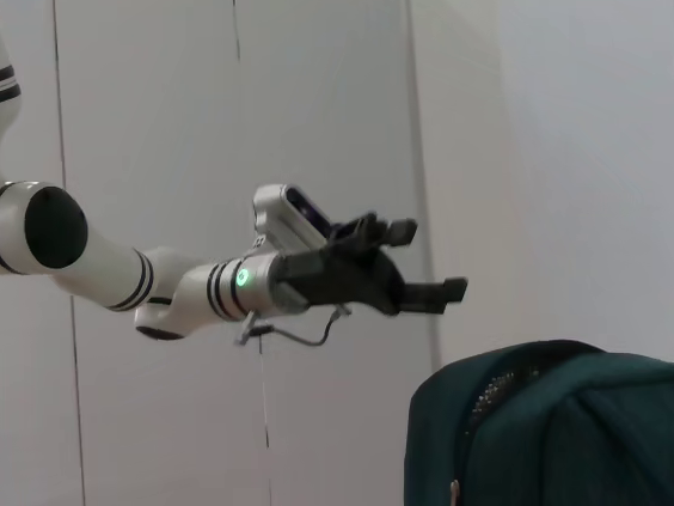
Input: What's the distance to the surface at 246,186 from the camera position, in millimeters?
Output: It's about 1521 millimeters away.
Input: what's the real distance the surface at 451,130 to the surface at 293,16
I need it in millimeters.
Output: They're about 453 millimeters apart.
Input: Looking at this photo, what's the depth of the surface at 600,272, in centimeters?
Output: I'd say 93 centimeters.
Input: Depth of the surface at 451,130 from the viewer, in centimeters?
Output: Roughly 137 centimeters.
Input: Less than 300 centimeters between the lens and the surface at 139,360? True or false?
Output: True.
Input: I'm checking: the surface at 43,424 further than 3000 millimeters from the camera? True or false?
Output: False.
